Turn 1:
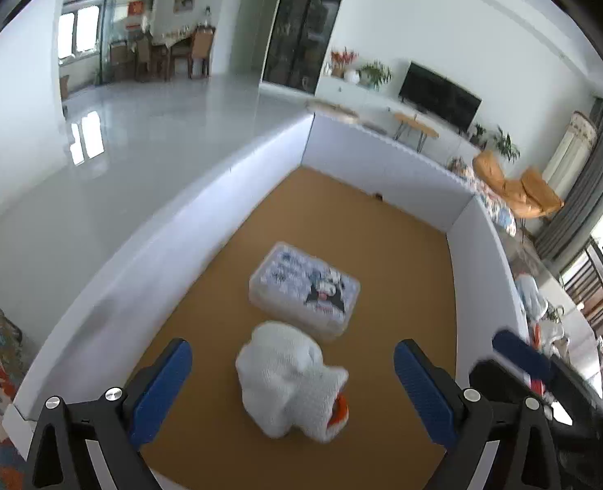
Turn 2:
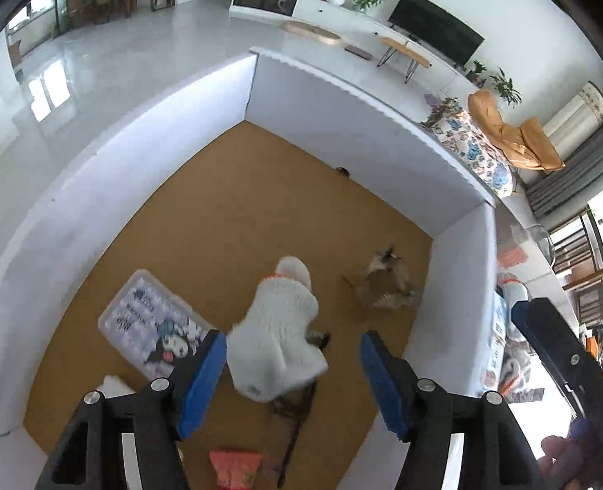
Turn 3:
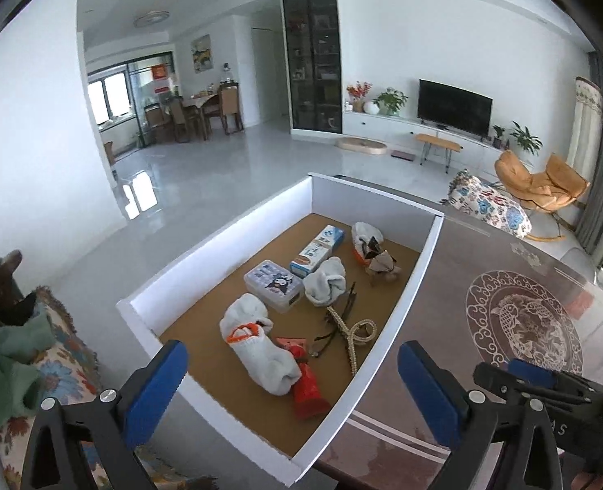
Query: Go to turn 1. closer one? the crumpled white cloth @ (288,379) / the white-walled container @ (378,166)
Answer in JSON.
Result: {"value": "crumpled white cloth"}
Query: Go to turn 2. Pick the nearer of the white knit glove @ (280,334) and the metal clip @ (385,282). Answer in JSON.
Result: {"value": "white knit glove"}
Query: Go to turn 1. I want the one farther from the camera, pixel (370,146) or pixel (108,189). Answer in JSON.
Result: {"value": "pixel (108,189)"}
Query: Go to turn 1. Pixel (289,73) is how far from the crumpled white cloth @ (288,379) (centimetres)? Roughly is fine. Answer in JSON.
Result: {"value_cm": 342}
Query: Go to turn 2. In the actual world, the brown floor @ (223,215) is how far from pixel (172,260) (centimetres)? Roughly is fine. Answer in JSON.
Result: {"value_cm": 6}
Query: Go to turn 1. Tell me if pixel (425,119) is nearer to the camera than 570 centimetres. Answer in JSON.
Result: {"value": true}
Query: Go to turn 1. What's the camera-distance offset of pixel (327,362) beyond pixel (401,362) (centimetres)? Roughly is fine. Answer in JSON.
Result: {"value_cm": 10}
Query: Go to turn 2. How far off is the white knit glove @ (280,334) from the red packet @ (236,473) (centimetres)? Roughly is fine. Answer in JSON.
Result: {"value_cm": 12}
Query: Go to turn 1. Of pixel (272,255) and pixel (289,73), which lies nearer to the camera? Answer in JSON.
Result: {"value": "pixel (272,255)"}
